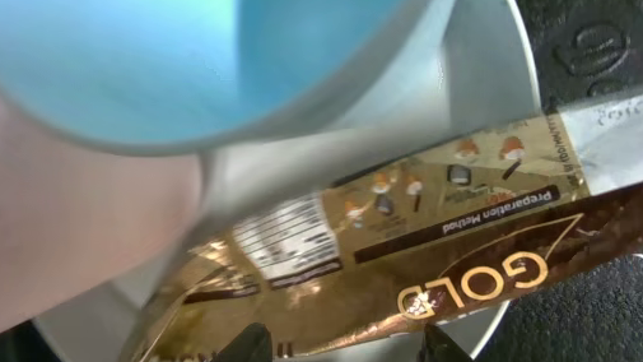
Point [103, 320] is at a depth of 15.6 cm.
Straight-line distance, point [129, 351] to point [103, 320]: 1.9 cm.
The depth at point [348, 108] is 12.0 cm.
